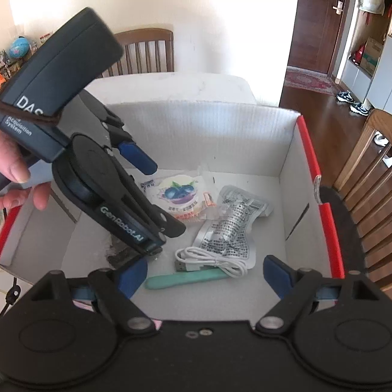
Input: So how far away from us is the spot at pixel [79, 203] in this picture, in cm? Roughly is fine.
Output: 10
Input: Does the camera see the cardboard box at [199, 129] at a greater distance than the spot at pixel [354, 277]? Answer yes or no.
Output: yes
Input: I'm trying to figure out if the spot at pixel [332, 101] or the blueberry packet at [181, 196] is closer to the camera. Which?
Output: blueberry packet at [181, 196]
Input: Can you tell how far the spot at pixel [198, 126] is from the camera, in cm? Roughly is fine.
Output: 24
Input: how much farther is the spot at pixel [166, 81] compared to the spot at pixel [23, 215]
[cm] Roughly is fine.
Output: 31
